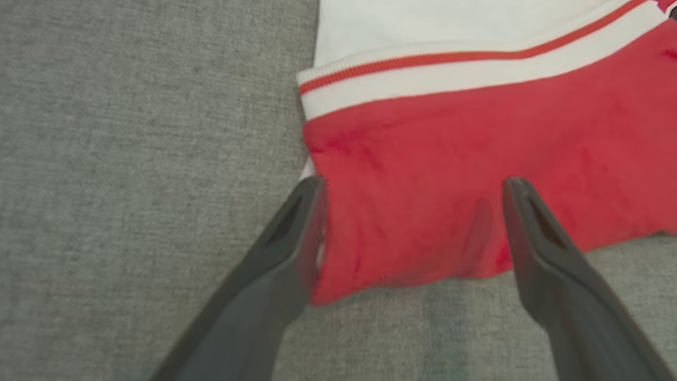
- The surface at (208, 109) is how far from the surface at (255, 69)? Roughly is fine.
- 2 centimetres
- I want to know how far the surface at (183, 16) is from the camera.
A. 22 centimetres
B. 14 centimetres
- B
- how far away is the surface at (192, 238) from the camera in this shot
A. 12 centimetres
B. 21 centimetres
- A
